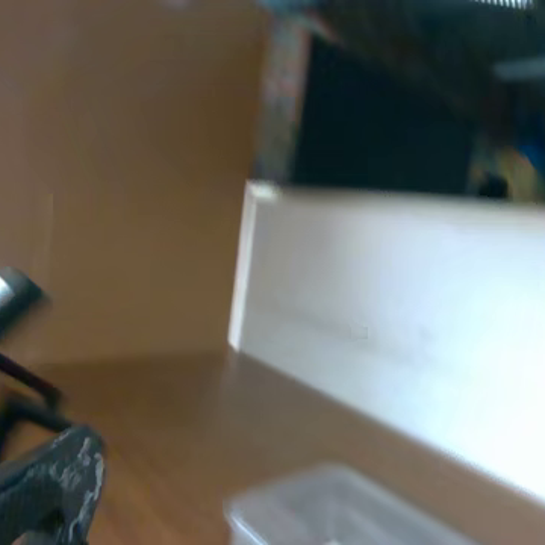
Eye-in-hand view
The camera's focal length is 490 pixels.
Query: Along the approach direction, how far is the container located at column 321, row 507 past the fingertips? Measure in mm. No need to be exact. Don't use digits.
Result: Two hundred forty millimetres.
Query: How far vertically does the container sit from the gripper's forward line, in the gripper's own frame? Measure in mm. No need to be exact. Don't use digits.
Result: Down three hundred six millimetres.
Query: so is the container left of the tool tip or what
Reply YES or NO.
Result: YES.
